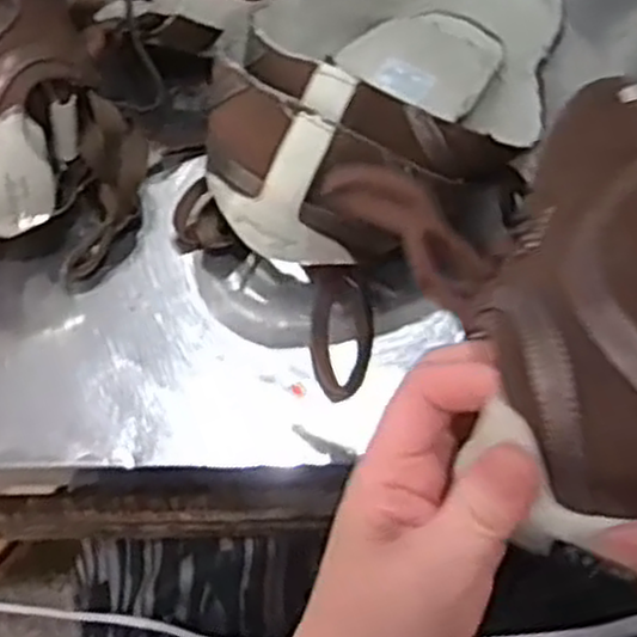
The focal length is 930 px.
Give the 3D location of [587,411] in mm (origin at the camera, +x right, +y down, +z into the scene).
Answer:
(78, 26, 289)

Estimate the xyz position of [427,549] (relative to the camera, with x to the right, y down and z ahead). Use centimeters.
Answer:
(3.3, 7.1, 30.8)

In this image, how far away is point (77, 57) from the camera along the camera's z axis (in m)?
0.450

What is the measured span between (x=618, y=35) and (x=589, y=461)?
46.3 cm

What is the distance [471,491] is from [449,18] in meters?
0.358

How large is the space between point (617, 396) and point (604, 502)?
3.6 cm

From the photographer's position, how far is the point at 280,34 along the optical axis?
1.623 ft

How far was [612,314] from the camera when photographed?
294 millimetres

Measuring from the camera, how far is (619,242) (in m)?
0.312

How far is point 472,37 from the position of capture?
57.2 centimetres

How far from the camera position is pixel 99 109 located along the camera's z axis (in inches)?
18.11

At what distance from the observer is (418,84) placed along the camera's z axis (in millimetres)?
511

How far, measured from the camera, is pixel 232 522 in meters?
0.614

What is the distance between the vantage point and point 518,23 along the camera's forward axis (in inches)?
22.29

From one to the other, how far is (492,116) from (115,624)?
39.5 centimetres

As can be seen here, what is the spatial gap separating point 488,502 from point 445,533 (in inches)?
0.66

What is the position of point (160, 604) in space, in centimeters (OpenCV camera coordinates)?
(-10.7, 18.8, 63.8)
